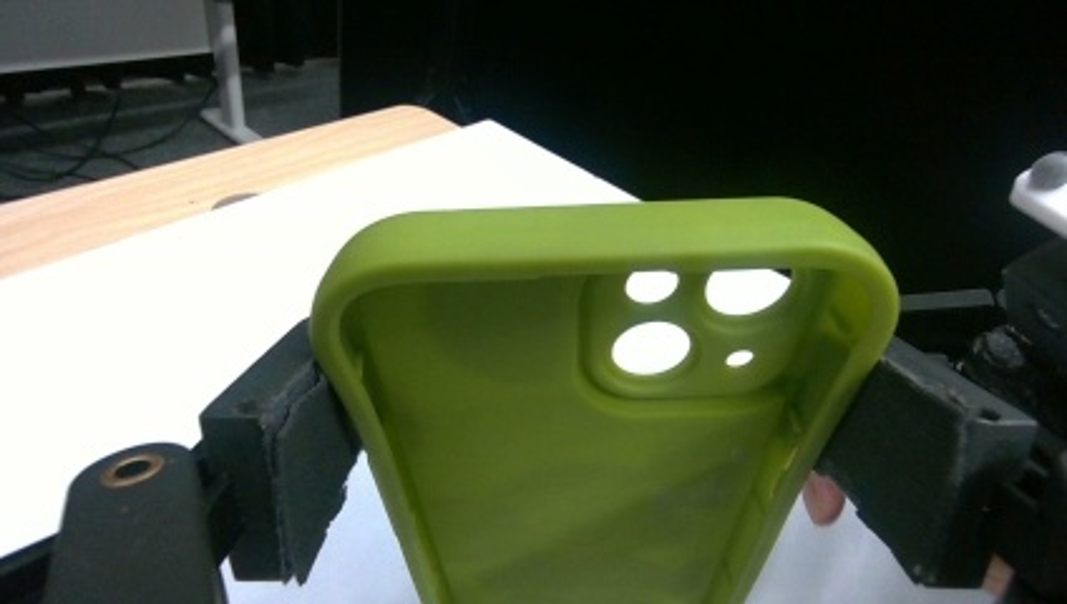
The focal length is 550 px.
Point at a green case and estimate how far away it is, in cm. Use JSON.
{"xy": [590, 481], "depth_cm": 9.8}
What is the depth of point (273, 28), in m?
2.024
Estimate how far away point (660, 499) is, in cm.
10.1
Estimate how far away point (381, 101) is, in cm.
154.7
